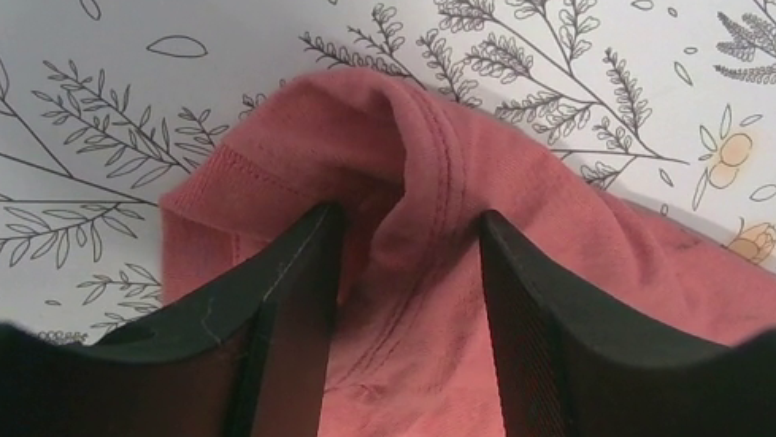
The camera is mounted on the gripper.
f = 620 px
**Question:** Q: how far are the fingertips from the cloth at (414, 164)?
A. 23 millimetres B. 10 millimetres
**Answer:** A

